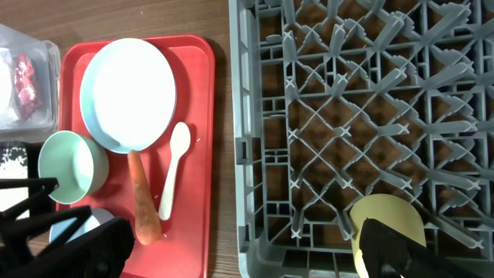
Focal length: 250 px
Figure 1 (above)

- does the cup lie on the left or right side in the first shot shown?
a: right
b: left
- b: left
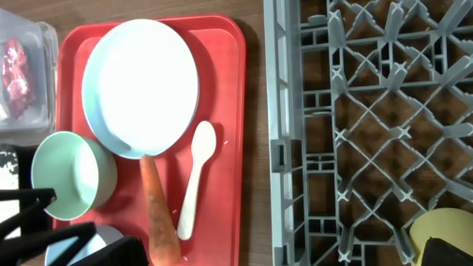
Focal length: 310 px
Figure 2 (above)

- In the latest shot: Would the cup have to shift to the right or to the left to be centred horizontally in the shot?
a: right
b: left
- a: right
